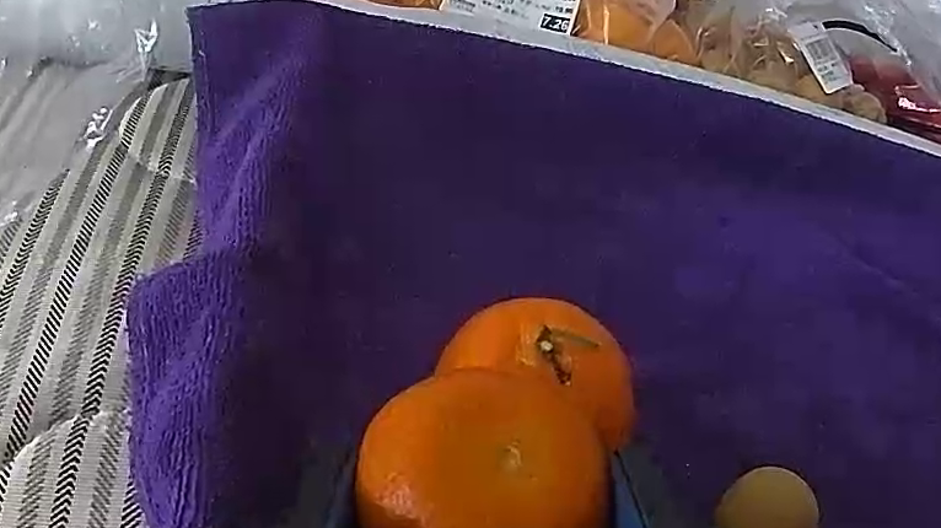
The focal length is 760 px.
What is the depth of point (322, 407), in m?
0.15
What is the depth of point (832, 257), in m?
0.25
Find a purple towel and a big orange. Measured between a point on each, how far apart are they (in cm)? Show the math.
Purple towel: pixel (810, 290), depth ≈ 23.5 cm
Big orange: pixel (482, 473), depth ≈ 10.4 cm
Offset in the image plane ≈ 11.2 cm
Depth offset = 23.5 - 10.4 = 13.1 cm
Straight-line distance = √(offset in the image plane² + depth offset²) = √(11.2² + 13.1²) = 17.2 cm
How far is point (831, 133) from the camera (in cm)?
27.2
